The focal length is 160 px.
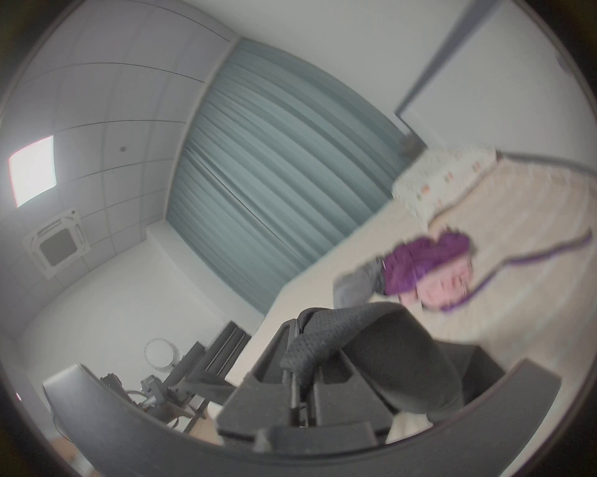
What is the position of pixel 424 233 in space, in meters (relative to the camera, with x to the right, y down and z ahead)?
(0.491, -0.019, 0.525)

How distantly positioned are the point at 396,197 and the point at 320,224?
2.856 ft

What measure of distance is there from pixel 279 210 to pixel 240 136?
0.981 meters

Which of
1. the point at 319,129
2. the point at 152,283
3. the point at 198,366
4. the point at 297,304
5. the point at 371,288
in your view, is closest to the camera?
the point at 371,288

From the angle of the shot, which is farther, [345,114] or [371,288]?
[345,114]

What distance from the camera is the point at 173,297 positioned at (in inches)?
92.05

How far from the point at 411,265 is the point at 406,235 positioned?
1.068 ft

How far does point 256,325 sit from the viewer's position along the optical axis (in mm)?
2703

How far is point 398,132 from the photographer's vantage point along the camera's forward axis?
112.0 centimetres

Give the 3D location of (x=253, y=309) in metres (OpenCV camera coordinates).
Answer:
(-0.844, 1.343, 2.865)

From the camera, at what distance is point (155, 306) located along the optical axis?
2.047 metres

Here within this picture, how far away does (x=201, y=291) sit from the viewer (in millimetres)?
2455

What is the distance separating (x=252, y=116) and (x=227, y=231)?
1.537 metres

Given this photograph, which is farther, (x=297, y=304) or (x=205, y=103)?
(x=205, y=103)

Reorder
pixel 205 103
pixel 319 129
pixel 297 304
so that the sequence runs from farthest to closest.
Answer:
pixel 205 103 > pixel 319 129 > pixel 297 304

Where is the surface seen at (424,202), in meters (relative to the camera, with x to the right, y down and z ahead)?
(0.518, -0.150, 0.545)

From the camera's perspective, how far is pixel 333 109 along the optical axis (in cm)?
121.3

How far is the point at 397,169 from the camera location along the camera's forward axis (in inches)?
49.39

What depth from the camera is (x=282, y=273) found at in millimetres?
2221

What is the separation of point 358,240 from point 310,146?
3.327 feet

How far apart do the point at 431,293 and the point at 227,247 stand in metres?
2.498

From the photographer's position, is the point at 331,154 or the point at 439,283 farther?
the point at 331,154

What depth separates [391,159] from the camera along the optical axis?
4.077 feet
